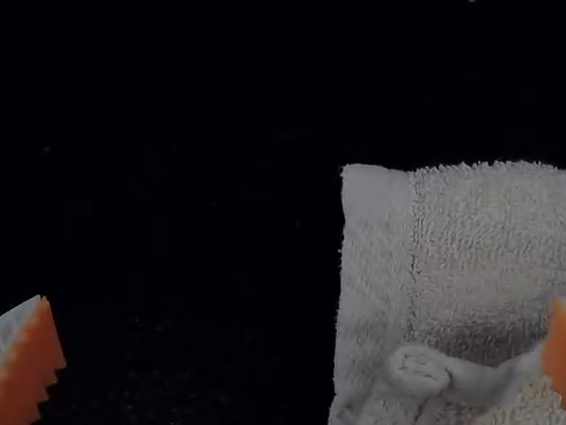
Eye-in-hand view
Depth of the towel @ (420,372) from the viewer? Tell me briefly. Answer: Looks like 152 mm.
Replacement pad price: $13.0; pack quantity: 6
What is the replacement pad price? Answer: The replacement pad price is $13.0.
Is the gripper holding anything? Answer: The gripper's jaws are wide open and it doesn't appear to be holding anything.
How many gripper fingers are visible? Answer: Two, both partly in view.
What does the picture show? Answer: A pale terry cloth with a hemmed edge lies on a black surface, with orange gripper tips at the left and right edges of the view.
